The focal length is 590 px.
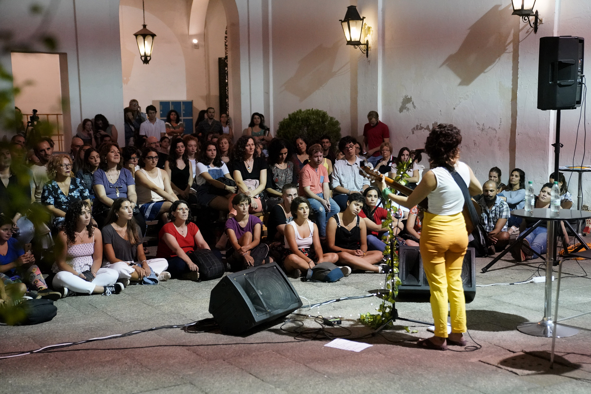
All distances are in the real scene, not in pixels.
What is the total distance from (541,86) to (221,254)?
4319mm

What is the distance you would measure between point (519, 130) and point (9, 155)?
28.6 feet

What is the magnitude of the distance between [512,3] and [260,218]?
474 cm

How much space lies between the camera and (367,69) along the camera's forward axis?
10742 mm

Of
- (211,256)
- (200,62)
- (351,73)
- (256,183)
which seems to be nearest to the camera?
(211,256)

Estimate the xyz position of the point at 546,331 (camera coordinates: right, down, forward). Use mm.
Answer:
(1840, 988, 4355)

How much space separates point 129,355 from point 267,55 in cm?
932

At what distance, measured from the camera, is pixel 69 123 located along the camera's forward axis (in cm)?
1002

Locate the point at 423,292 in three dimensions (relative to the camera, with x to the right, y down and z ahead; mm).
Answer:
(1137, 844, 5262)

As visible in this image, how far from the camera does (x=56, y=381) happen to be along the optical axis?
360 cm

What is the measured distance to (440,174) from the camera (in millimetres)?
3904

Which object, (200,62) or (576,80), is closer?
(576,80)

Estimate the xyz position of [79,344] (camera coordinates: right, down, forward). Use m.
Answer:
(-1.55, 1.06, 4.27)

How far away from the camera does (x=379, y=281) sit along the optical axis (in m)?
6.11

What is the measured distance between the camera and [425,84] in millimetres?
9961

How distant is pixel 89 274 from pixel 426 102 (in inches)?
253

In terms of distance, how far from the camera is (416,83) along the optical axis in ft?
33.1

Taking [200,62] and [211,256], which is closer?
[211,256]

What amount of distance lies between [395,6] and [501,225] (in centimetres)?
477

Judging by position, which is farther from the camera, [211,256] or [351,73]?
[351,73]

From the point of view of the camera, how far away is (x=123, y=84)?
619 inches

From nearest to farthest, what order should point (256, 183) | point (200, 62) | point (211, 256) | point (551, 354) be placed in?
point (551, 354) → point (211, 256) → point (256, 183) → point (200, 62)

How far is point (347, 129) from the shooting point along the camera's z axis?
11.4 m
